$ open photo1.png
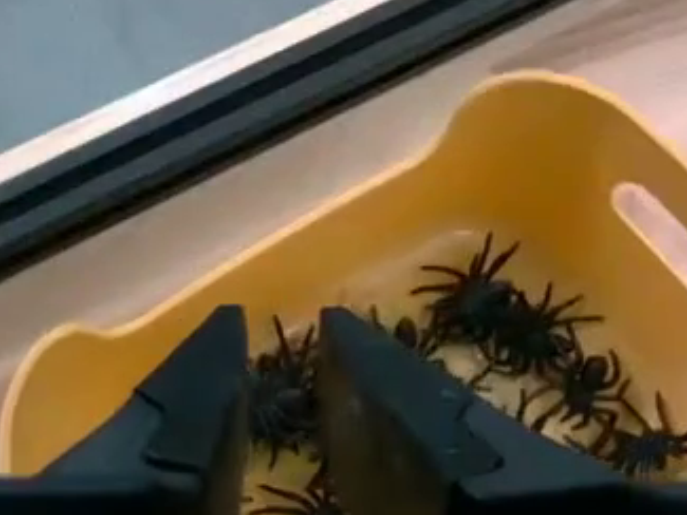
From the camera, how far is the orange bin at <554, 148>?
roughly 17.7 centimetres
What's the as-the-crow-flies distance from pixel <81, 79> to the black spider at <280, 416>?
roughly 113.0 centimetres
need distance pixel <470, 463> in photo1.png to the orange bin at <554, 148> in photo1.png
roughly 12.7 centimetres
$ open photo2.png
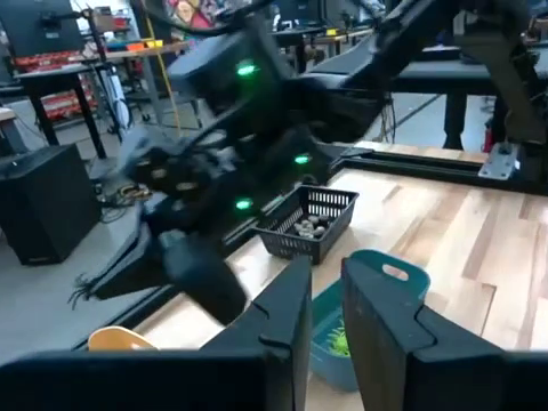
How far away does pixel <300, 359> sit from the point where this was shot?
roughly 6.8 centimetres
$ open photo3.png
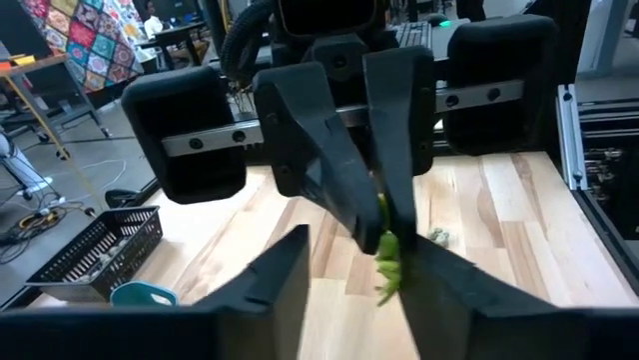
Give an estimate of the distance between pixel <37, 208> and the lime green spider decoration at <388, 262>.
roughly 345.6 centimetres
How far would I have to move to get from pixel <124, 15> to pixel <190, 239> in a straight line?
roughly 631.4 centimetres
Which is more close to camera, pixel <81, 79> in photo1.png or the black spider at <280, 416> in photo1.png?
the black spider at <280, 416> in photo1.png
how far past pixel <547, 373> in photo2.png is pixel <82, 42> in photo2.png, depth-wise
roughly 317.6 centimetres
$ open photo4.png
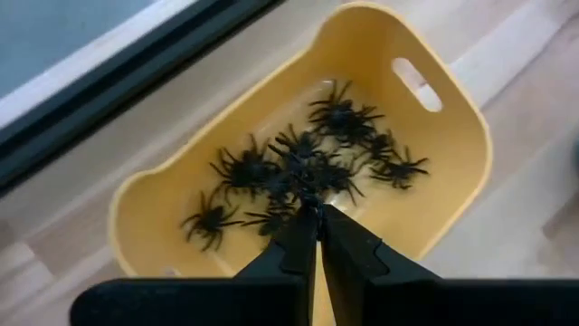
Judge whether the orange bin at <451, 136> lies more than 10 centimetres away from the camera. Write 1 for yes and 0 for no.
1
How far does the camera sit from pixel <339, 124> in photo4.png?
roughly 17.4 centimetres
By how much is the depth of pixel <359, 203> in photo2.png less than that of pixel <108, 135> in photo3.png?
326.3 centimetres
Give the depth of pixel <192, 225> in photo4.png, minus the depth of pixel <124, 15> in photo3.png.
-509.7 centimetres
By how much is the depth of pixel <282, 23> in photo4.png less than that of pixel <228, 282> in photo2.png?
5.9 centimetres
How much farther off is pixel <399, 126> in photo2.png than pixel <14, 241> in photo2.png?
roughly 143.1 centimetres
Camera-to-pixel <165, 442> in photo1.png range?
roughly 6.3 centimetres
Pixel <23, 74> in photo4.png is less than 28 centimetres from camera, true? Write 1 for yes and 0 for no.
1
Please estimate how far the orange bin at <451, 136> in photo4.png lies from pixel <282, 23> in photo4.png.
roughly 11.8 centimetres
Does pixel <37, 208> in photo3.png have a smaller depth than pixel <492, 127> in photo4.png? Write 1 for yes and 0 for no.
0
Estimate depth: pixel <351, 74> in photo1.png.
roughly 21.5 centimetres
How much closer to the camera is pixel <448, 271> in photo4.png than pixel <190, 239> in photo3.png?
31.6 centimetres
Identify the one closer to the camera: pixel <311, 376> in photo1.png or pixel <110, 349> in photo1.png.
pixel <110, 349> in photo1.png
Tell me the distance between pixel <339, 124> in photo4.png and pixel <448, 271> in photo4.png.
roughly 12.2 centimetres
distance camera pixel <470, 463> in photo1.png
roughly 6.5 centimetres
